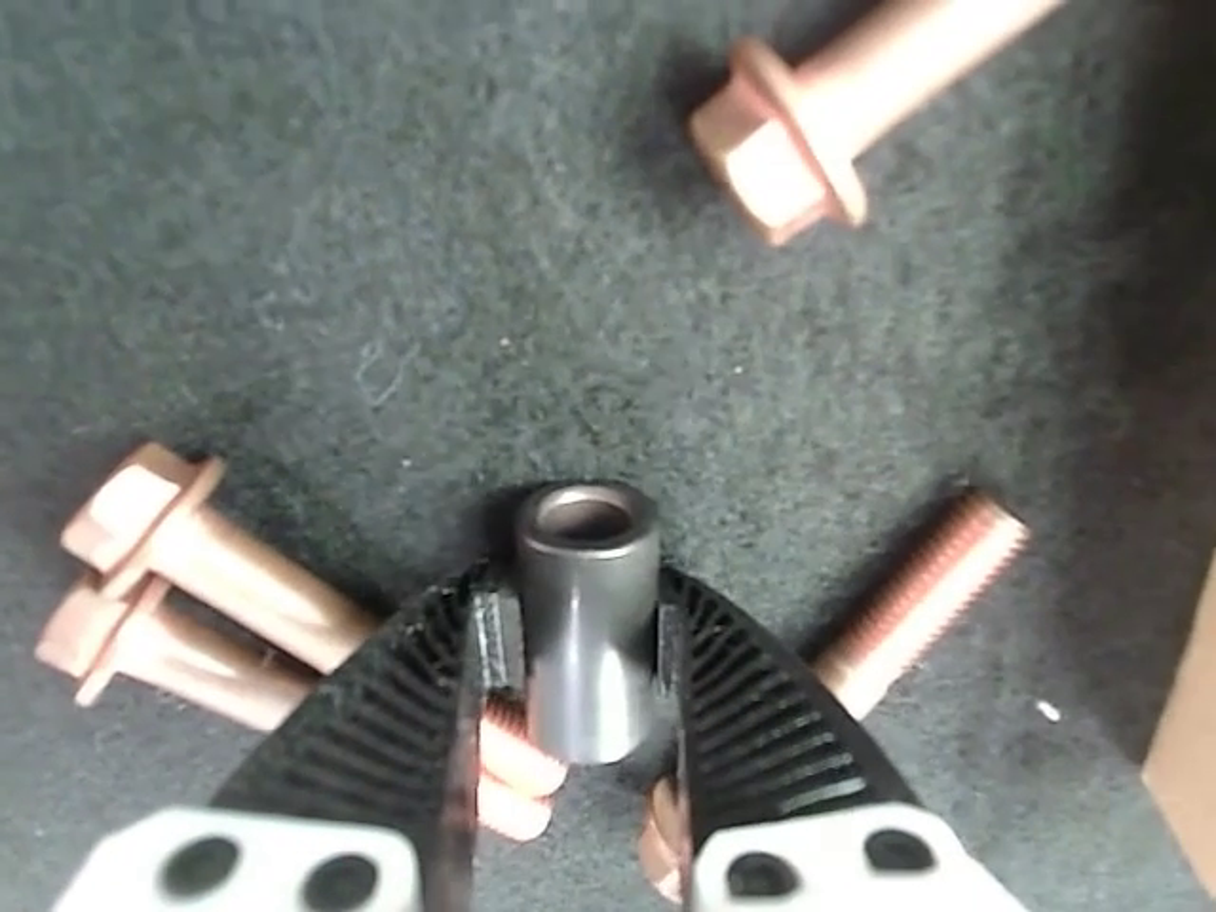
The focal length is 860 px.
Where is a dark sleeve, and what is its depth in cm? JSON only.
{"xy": [588, 572], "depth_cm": 11.1}
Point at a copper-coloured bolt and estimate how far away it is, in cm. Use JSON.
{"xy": [836, 103], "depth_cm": 9.6}
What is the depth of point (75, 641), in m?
0.12
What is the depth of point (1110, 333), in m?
0.12
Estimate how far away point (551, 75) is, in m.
0.10
